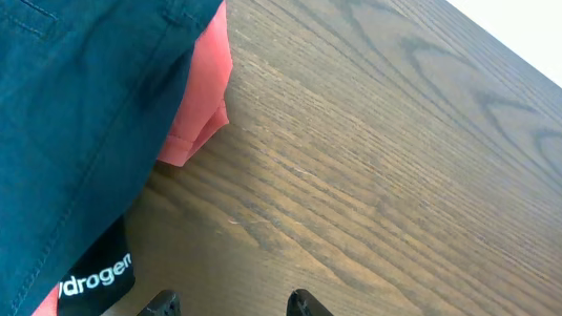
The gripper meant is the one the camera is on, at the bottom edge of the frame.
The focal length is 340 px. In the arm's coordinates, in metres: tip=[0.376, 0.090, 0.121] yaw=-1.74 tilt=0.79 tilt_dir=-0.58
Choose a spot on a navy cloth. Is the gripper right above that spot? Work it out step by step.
Navy cloth: at (42, 78)
Where the gripper would land: (156, 288)
Gap right in the picture ≈ -0.072 m
Gap up in the picture ≈ 0.104 m
Picture right, in the arm's axes = (cos(yaw), sin(yaw)) = (cos(-1.74), sin(-1.74)) = (-0.168, -0.986)
Picture up, in the arm's axes = (-sin(yaw), cos(yaw)) = (0.986, -0.168)
Move = gap right · picture right + gap up · picture up = -0.072 · (-0.168, -0.986) + 0.104 · (0.986, -0.168) = (0.115, 0.054) m
New position = tip + move = (0.376, 0.090) + (0.115, 0.054) = (0.491, 0.144) m
Length of the move = √(0.115² + 0.054²) = 0.127 m
Lined up (within 0.02 m)? 0.127 ≥ 0.02, so no
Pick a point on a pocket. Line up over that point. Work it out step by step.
Pocket: at (24, 15)
Where the gripper would land: (156, 288)
Gap right in the picture ≈ -0.085 m
Gap up in the picture ≈ 0.141 m
Picture right, in the arm's axes = (cos(yaw), sin(yaw)) = (cos(-1.74), sin(-1.74)) = (-0.168, -0.986)
Picture up, in the arm's axes = (-sin(yaw), cos(yaw)) = (0.986, -0.168)
Move = gap right · picture right + gap up · picture up = -0.085 · (-0.168, -0.986) + 0.141 · (0.986, -0.168) = (0.153, 0.060) m
New position = tip + move = (0.376, 0.090) + (0.153, 0.060) = (0.529, 0.150) m
Length of the move = √(0.153² + 0.060²) = 0.164 m
Lined up before moving (within 0.02 m)? 0.164 ≥ 0.02, so no
